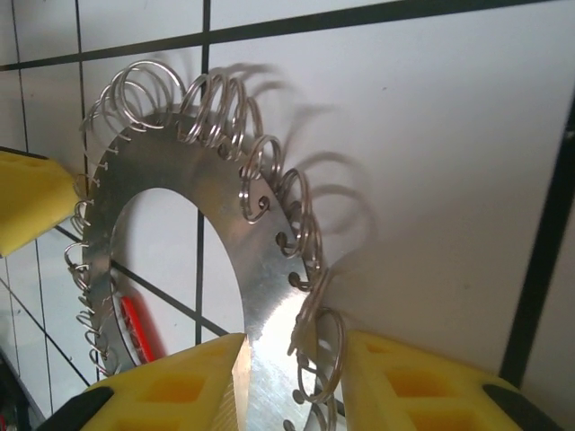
Need to know how much deeper point (66, 237) is than point (544, 134). Reply in plain English. -> The extra depth of point (66, 237) over point (544, 134) is 6.3 inches.
From point (465, 96), how far is point (300, 378)? Reply in plain English. -> The actual distance between point (465, 96) and point (300, 378) is close to 3.2 inches.
Please tell me the depth of point (284, 359) as seen from the camera. Reply in plain English. -> Seen from the camera, point (284, 359) lies at a depth of 4.1 inches.
